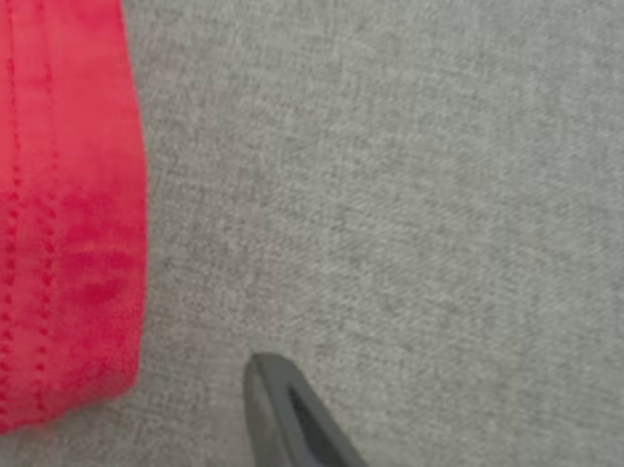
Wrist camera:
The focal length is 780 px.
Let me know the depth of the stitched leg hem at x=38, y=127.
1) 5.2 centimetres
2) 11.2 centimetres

2)

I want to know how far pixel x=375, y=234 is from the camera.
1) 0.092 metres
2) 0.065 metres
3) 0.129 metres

3)

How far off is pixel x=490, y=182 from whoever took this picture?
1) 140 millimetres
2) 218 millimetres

1)

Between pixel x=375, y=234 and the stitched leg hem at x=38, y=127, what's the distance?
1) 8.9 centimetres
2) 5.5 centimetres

2)

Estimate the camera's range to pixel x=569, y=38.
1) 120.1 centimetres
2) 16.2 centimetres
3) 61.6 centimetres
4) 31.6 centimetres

2)

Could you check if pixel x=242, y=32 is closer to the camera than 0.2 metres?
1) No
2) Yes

2)

